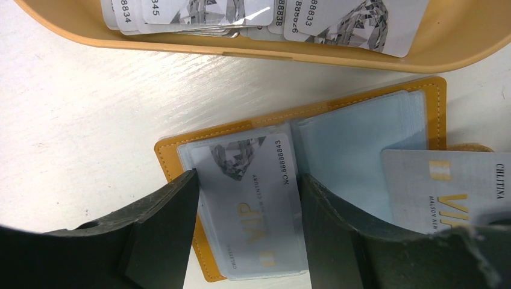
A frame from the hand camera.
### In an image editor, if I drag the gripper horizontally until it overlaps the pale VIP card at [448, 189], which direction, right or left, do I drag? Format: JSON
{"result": "right"}

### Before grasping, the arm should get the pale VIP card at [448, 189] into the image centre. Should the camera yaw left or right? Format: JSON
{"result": "right"}

